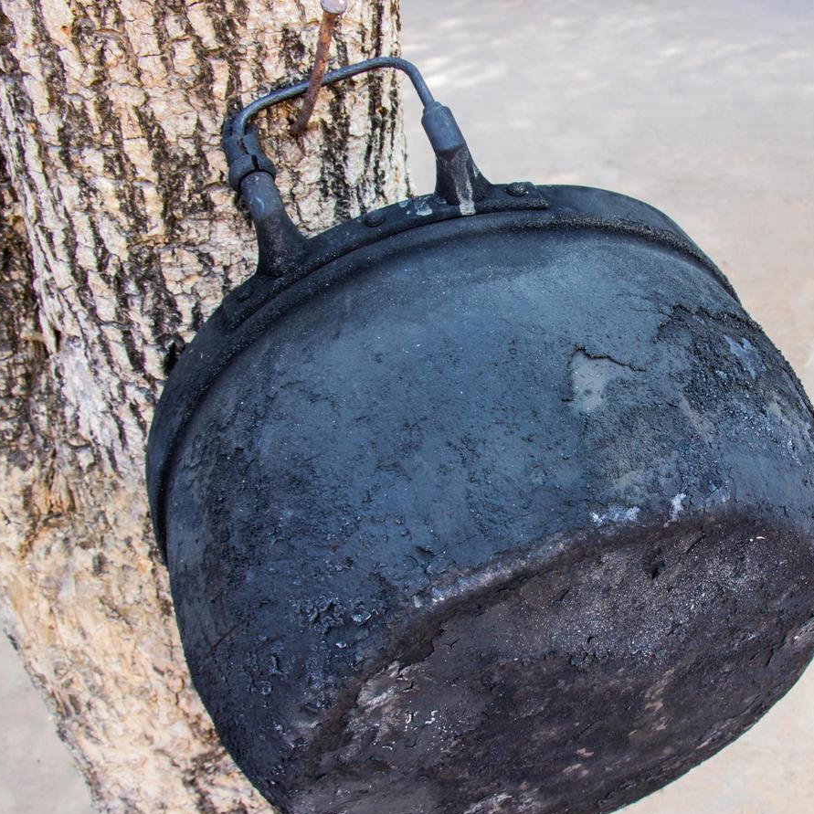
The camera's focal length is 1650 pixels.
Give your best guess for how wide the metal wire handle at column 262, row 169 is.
89 mm, roughly.
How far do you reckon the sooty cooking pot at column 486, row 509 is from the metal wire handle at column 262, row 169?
Around 180 mm, point to point.
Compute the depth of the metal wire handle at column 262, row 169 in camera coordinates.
It's roughly 641 mm from the lens.
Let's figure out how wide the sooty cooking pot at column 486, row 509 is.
Around 240 mm, I'd say.
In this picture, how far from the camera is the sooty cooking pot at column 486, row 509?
Maybe 557 mm.
